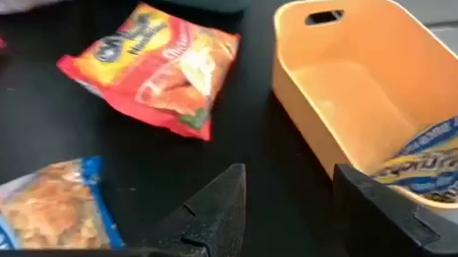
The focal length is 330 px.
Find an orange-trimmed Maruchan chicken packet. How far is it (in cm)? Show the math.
Pixel: (156, 66)
Opposite edges: (92, 45), (219, 88)
Span in pixels = sqrt((219 - 92)**2 + (88 - 45)**2) = 134 px
Real span ~ 10.6 cm
Depth = focal length * real span / span in pixels = 330 * 10.6 / 134 = 26.1 cm
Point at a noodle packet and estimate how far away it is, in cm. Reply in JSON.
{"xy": [42, 212], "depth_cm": 17.7}
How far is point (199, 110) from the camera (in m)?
0.262
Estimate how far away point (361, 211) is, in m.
0.083
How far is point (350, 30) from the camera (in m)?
0.343
